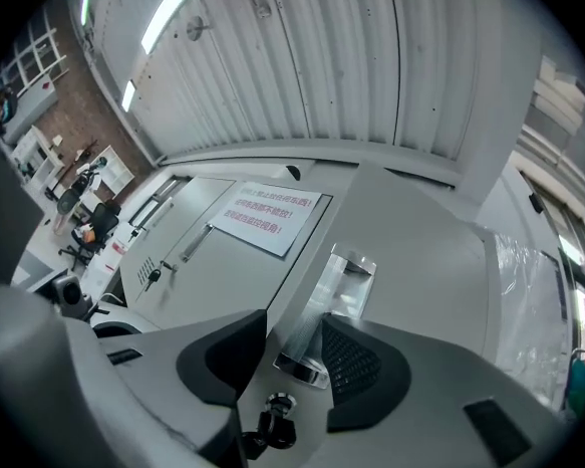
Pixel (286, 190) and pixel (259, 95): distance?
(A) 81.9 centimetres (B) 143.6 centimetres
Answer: B
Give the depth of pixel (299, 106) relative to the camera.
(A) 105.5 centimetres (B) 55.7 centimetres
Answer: A
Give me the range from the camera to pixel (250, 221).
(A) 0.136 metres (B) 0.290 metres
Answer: B
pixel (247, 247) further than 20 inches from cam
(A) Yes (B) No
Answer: B
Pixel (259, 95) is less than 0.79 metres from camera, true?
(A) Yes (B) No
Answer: B
